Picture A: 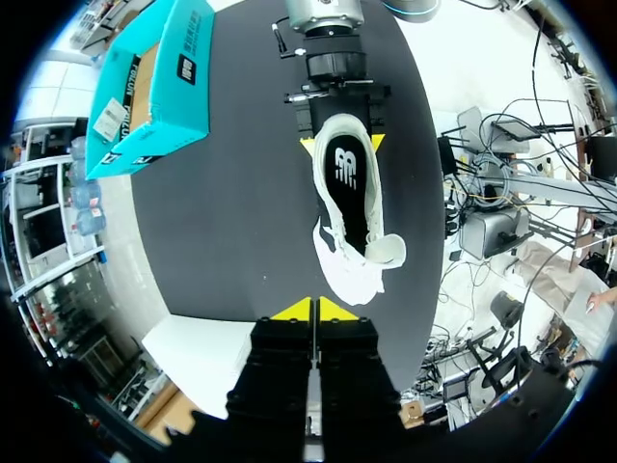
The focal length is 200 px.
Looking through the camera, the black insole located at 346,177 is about 0.283 m away.
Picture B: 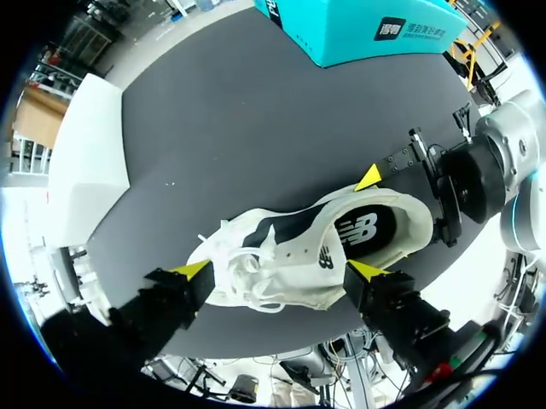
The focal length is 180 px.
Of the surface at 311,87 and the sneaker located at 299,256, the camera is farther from the surface at 311,87.
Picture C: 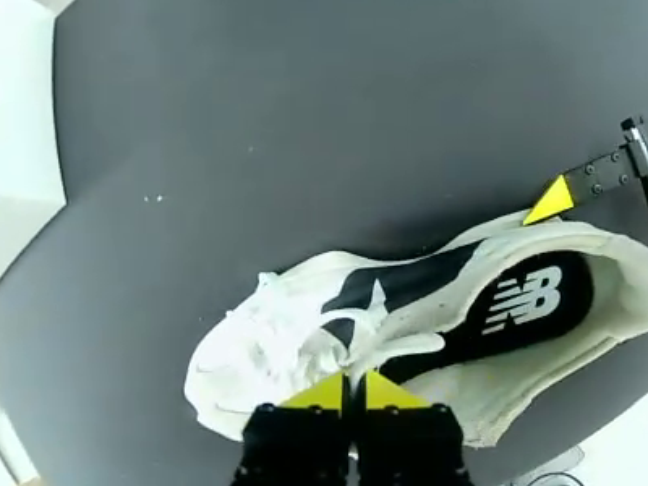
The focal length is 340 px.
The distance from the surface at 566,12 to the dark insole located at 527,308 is 0.270 m.
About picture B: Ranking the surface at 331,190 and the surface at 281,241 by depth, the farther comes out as the surface at 331,190.
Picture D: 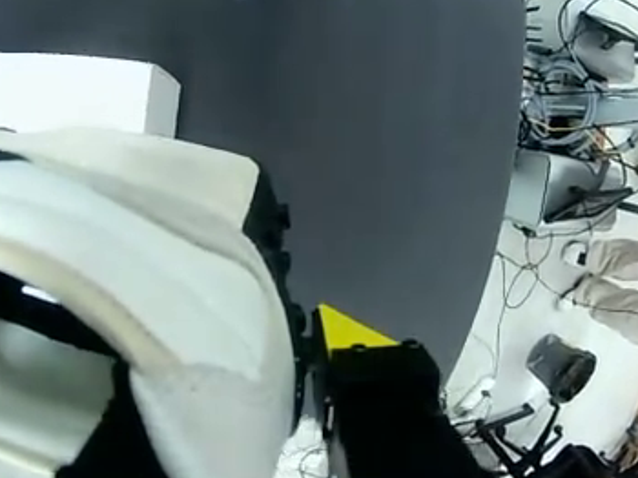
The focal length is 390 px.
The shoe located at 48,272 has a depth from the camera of 0.063 m.
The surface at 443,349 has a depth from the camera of 0.497 m.
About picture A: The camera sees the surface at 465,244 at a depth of 0.870 m.
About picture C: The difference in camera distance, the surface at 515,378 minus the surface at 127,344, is -0.118 m.
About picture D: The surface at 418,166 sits 0.415 m from the camera.
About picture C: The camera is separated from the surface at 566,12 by 0.196 m.
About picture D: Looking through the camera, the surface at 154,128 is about 0.250 m away.
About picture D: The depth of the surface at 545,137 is 1.057 m.
